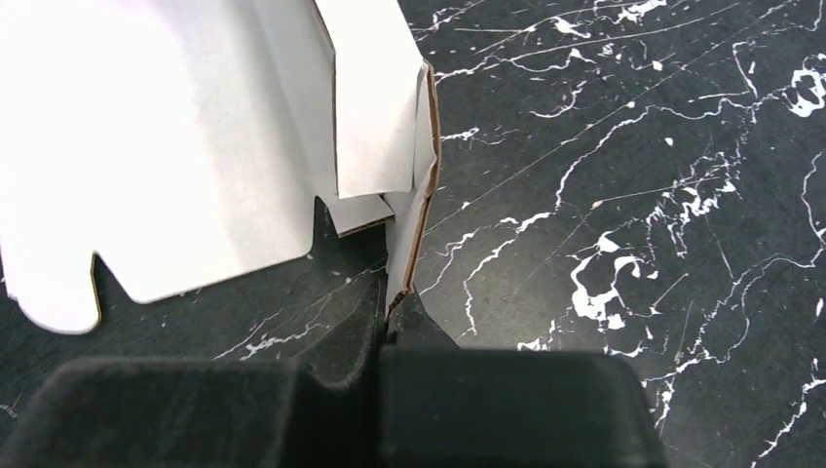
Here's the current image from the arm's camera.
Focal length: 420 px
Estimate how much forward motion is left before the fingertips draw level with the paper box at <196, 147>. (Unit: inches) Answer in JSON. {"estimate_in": 2.0}
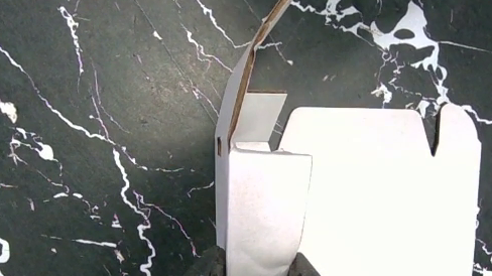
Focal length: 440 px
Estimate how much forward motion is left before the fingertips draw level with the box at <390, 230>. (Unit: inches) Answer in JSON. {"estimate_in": 1.7}
